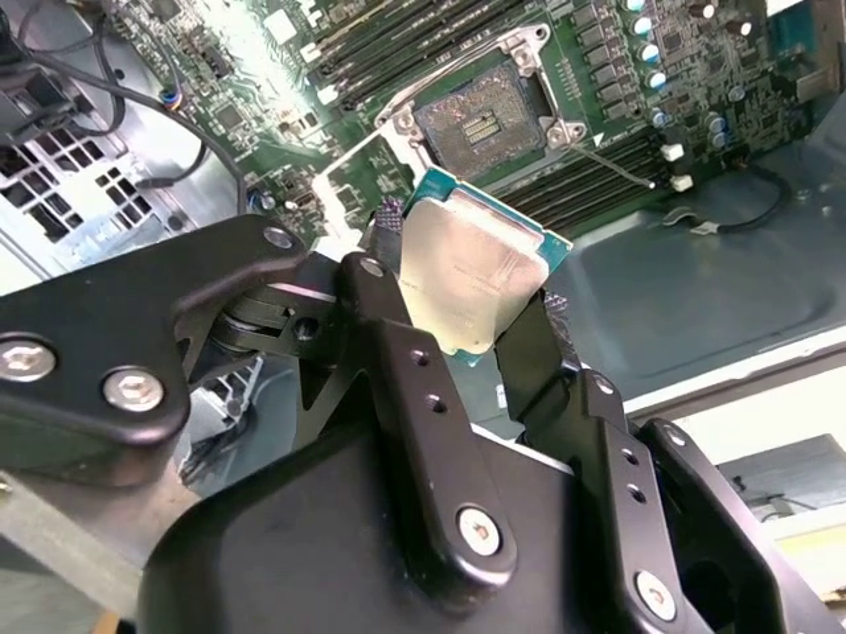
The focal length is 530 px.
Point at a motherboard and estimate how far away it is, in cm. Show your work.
Position in the image: (586, 111)
Edge pixels: (193, 120), (809, 120)
Apparent size = 809 - 193 = 616 px
Physical size ≈ 34.2 cm
Distance from the camera = focal length * physical size / apparent size = 530 * 34.2 / 616 = 29.4 cm
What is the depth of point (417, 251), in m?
0.144
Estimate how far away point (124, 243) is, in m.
0.301
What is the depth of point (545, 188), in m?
0.309
